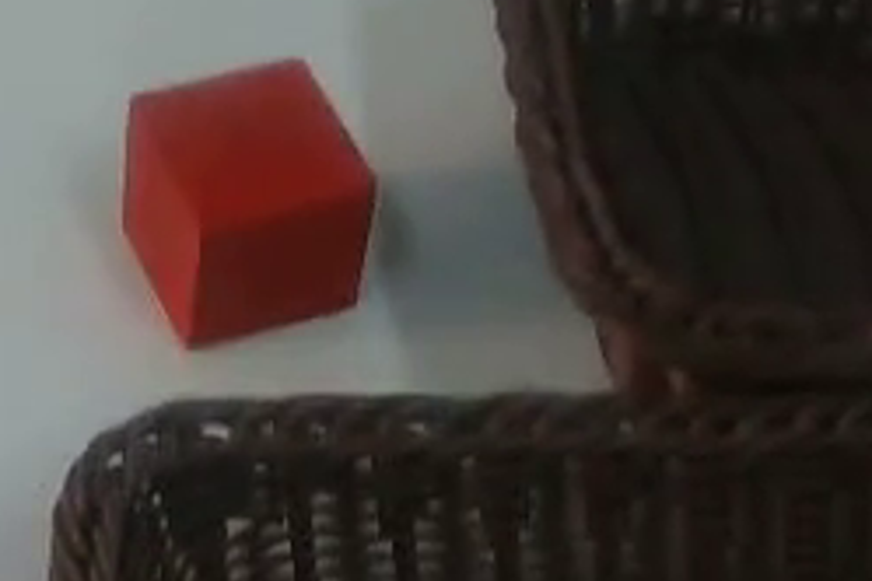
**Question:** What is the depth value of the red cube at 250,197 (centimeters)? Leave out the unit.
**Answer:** 53.0

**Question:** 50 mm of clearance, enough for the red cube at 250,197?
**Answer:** No

